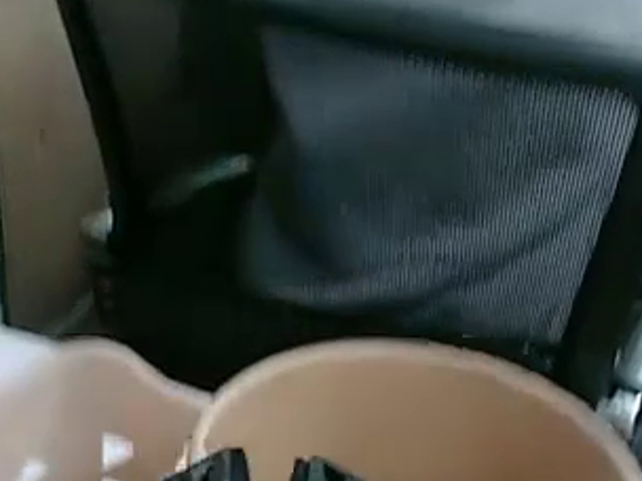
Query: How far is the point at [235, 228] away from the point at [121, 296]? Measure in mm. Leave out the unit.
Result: 118
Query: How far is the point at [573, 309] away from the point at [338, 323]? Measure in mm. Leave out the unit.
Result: 183
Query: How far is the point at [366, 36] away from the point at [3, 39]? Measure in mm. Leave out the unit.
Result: 645
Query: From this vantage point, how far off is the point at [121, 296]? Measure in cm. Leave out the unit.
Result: 83
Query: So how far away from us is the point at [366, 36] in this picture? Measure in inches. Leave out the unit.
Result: 23
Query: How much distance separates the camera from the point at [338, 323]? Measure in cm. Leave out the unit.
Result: 75
